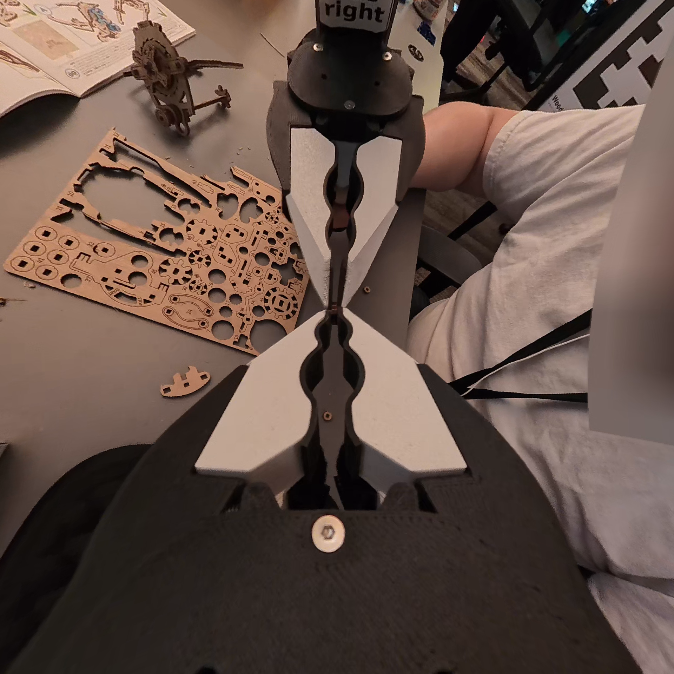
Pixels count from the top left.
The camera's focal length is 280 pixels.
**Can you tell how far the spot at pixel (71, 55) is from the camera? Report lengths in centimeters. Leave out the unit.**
22.2

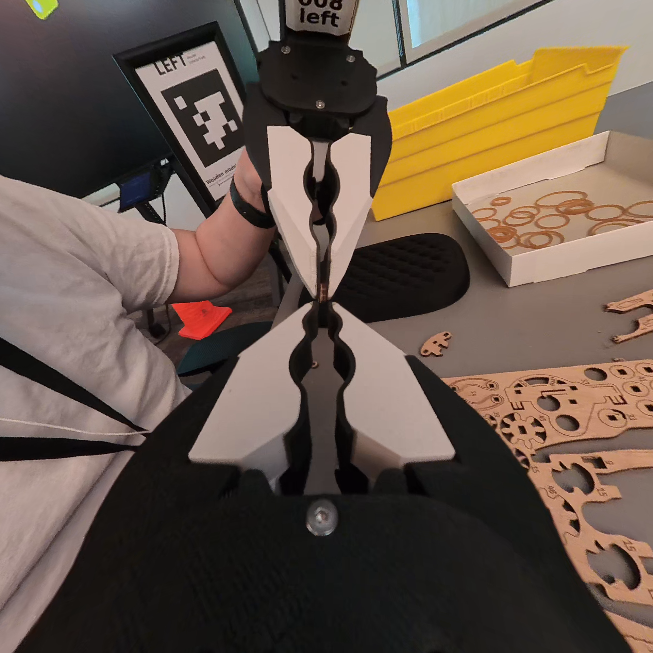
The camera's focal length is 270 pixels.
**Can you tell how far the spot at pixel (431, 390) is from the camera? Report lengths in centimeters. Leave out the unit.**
8.1

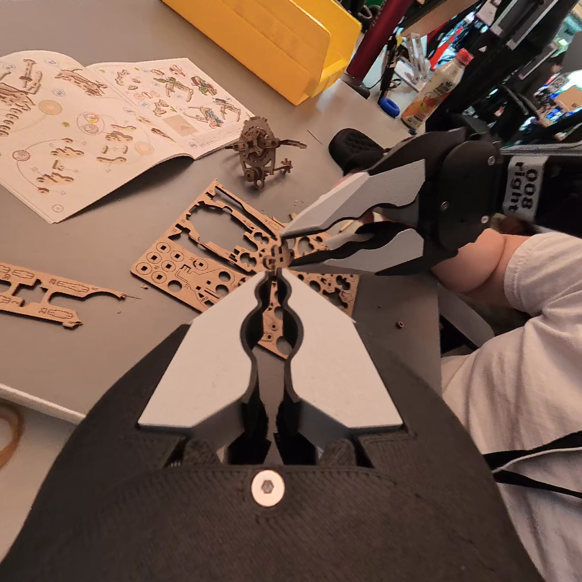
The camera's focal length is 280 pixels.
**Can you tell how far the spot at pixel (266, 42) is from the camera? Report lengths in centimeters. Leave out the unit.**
41.4

